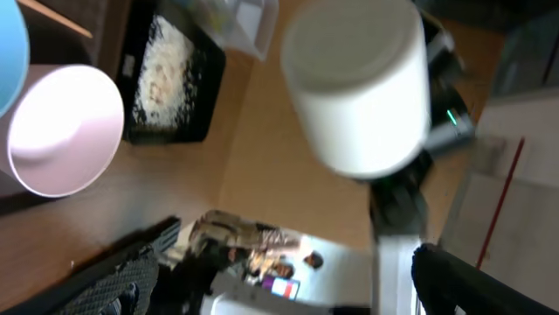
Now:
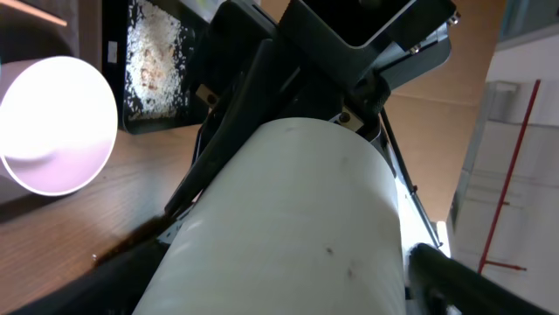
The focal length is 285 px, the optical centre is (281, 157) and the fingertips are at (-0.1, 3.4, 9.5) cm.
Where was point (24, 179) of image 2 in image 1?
[23, 176]
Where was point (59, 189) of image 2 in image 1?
[54, 191]
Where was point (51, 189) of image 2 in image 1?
[46, 190]
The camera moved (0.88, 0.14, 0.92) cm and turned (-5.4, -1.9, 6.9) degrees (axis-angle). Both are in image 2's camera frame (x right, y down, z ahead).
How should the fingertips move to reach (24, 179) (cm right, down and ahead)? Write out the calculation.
Match in image 1: (23, 176)
Lens distortion: small
With the camera's turn undone = (23, 176) rotated by (5.4, 1.9, -6.9) degrees = (44, 178)
Disparity in x = 44 - 24 = 20 px
Pixels from centre = 44 - 281 = -237 px
Depth = (focal length * move right - pixels from centre * move ahead) / disparity = (285 * 0.88 - (-237) * 0.92) / 20 = (250.8 - (-218.04)) / 20 = 468.84 / 20 = 23.4 cm
Right of the camera: about -21.4 cm
Down from the camera: about 1.8 cm
Offset = (right, down, depth) - fingertips = (-21.4, 1.8, 23.4) - (-0.1, 3.4, 9.5) = (-21.3, -1.6, 13.9) cm
If I closed now, would that point be between the fingertips? no
